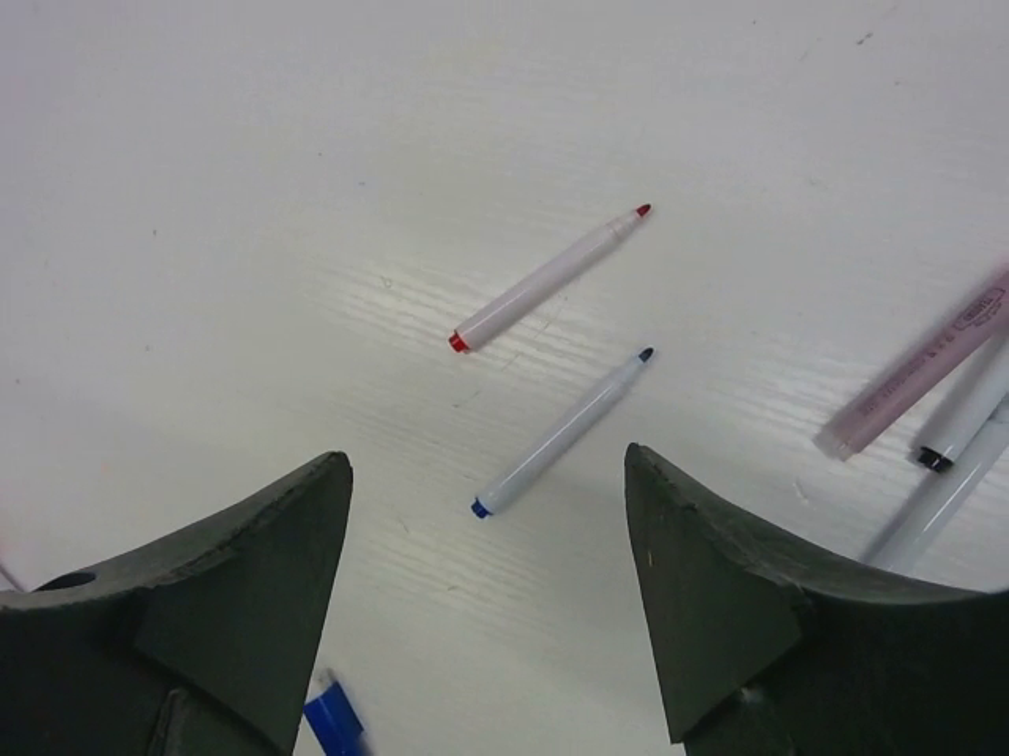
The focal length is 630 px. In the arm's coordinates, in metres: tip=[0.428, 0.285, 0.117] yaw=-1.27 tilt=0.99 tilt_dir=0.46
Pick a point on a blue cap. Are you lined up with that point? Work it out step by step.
Blue cap: at (335, 723)
Going straight down, the gripper lands at: (548, 455)
Error right in the picture ≈ -0.086 m
Error up in the picture ≈ -0.104 m
Picture right, in the arm's axes = (cos(yaw), sin(yaw)) = (cos(-1.27), sin(-1.27)) = (0.296, -0.955)
Picture up, in the arm's axes = (-sin(yaw), cos(yaw)) = (0.955, 0.296)
Move = error right × picture right + error up × picture up = -0.086 × (0.296, -0.955) + (-0.104) × (0.955, 0.296) = (-0.125, 0.051) m
Goal = tip + move = (0.428, 0.285) + (-0.125, 0.051) = (0.303, 0.336) m
Length of the move = √((-0.125)² + 0.051²) = 0.135 m
Lined up (within 0.02 m)? 0.135 ≥ 0.02, so no
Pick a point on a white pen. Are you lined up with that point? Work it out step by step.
White pen: at (607, 392)
Going straight down, the gripper lands at: (548, 455)
Error right in the picture ≈ 0.023 m
Error up in the picture ≈ 0.022 m
Picture right, in the arm's axes = (cos(yaw), sin(yaw)) = (cos(-1.27), sin(-1.27)) = (0.296, -0.955)
Picture up, in the arm's axes = (-sin(yaw), cos(yaw)) = (0.955, 0.296)
Move = error right × picture right + error up × picture up = 0.023 × (0.296, -0.955) + 0.022 × (0.955, 0.296) = (0.028, -0.015) m
Goal = tip + move = (0.428, 0.285) + (0.028, -0.015) = (0.456, 0.270) m
Length of the move = √(0.028² + (-0.015)²) = 0.032 m
Lined up (within 0.02 m)? 0.032 ≥ 0.02, so no
